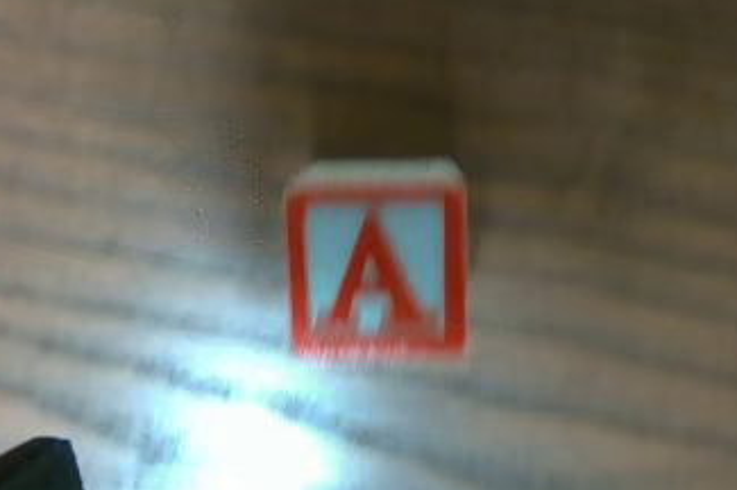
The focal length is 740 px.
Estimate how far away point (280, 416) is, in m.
0.158
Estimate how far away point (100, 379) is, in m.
0.156
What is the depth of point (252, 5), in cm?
14.4
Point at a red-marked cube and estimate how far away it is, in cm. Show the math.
Location: (375, 209)
Endpoints: (289, 260), (466, 260)
Size in the image = 466 − 289 = 177 px
Actual size ≈ 2.9 cm
Distance = focal length × actual size / size in the image = 740 × 2.9 / 177 = 12.1 cm
